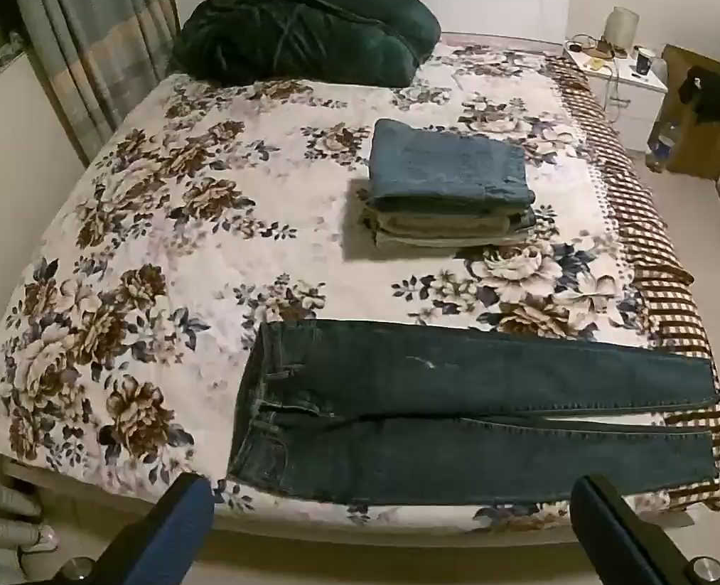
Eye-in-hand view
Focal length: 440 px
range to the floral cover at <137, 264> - 0.963 m
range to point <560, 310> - 0.782 m
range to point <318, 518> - 0.642 m
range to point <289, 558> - 0.950 m
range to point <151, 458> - 0.717 m
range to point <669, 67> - 1.594 m
